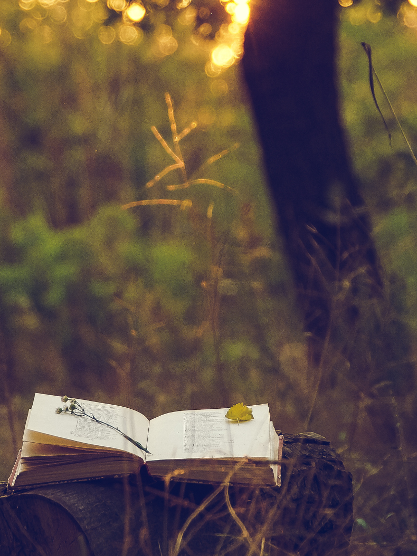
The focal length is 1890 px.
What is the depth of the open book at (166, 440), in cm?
191.3
